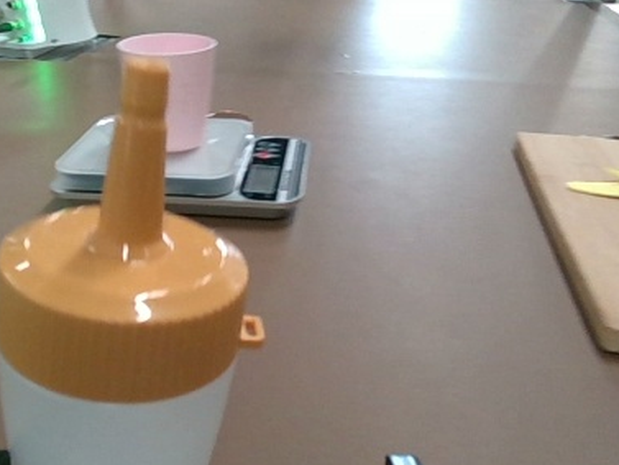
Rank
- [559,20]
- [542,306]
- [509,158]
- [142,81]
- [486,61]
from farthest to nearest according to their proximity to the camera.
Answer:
1. [559,20]
2. [486,61]
3. [509,158]
4. [542,306]
5. [142,81]

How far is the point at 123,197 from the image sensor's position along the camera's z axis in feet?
0.406

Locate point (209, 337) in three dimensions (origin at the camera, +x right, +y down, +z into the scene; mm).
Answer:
(-20, 21, 124)

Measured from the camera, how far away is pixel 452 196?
0.553 m

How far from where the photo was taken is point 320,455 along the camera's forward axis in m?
0.294

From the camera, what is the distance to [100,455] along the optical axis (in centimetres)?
12.4

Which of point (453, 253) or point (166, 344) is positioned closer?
point (166, 344)

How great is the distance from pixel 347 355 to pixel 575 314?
15.0cm

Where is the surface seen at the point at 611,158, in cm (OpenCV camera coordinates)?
(26.8, -6.6, 59.5)

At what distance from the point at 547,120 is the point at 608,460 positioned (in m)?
0.513

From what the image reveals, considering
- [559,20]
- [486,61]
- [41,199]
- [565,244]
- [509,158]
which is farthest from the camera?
[559,20]

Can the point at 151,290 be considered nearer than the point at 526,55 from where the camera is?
Yes

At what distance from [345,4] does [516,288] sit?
1188 mm

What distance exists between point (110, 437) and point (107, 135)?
0.463m

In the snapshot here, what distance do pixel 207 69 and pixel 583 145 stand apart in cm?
36.0

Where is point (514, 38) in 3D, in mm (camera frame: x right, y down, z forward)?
(358, -342, 1159)

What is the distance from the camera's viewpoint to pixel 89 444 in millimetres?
123

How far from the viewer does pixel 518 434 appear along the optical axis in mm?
314

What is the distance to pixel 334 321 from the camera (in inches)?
15.26

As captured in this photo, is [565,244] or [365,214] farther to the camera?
[365,214]

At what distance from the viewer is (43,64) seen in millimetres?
921

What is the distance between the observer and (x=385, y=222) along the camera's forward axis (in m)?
0.507

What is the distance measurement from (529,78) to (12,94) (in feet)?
2.289
